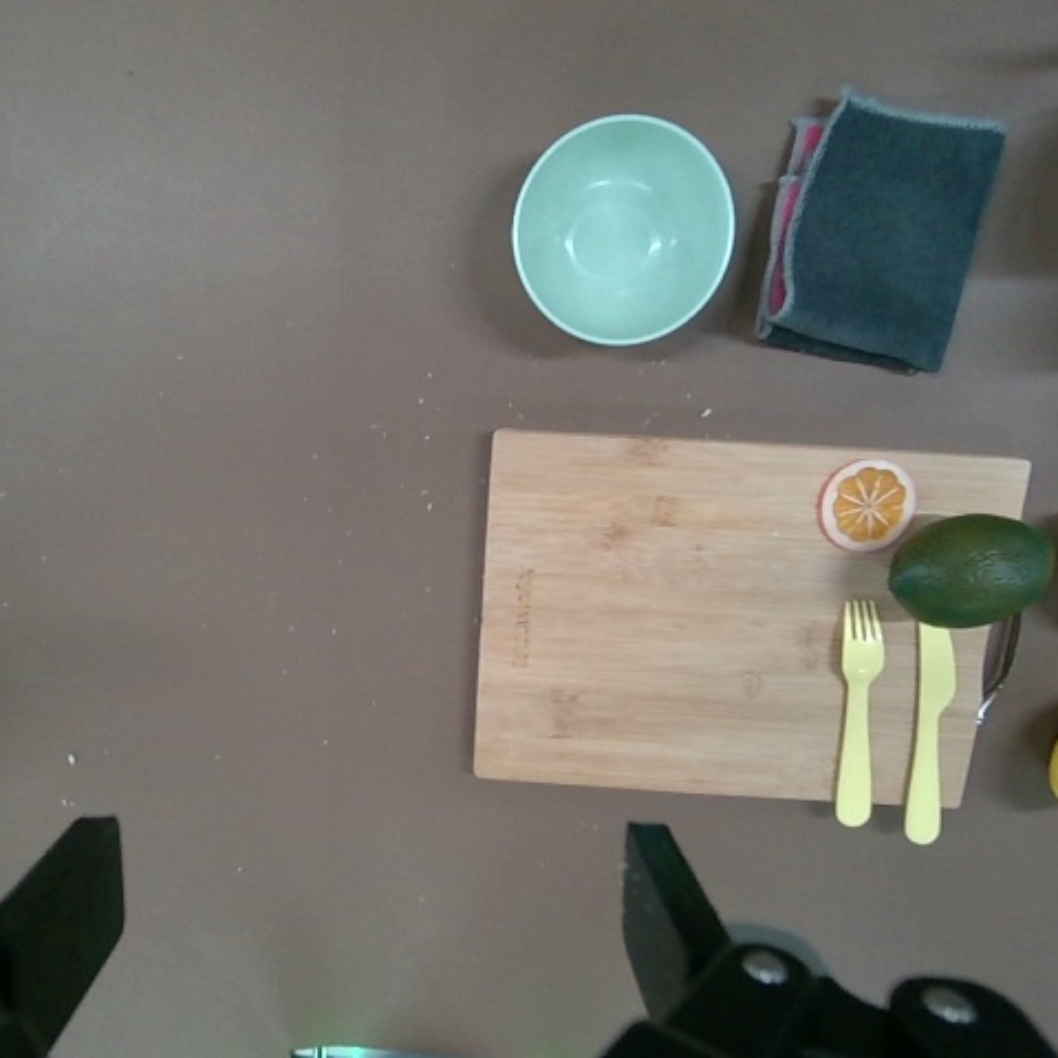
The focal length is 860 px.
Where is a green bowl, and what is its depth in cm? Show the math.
Location: (624, 232)
Endpoints: (623, 115), (623, 347)
Apparent span = 347 − 115 = 232 px
Actual span ≈ 12.1 cm
Distance from the camera = focal length × actual span ÷ apparent span = 860 × 12.1 ÷ 232 = 44.9 cm
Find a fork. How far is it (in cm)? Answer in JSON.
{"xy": [856, 706], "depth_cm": 54.9}
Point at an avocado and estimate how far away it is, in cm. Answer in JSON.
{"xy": [973, 569], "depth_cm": 47.2}
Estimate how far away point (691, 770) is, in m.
0.571
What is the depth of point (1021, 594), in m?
0.470
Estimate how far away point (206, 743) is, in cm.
60.6
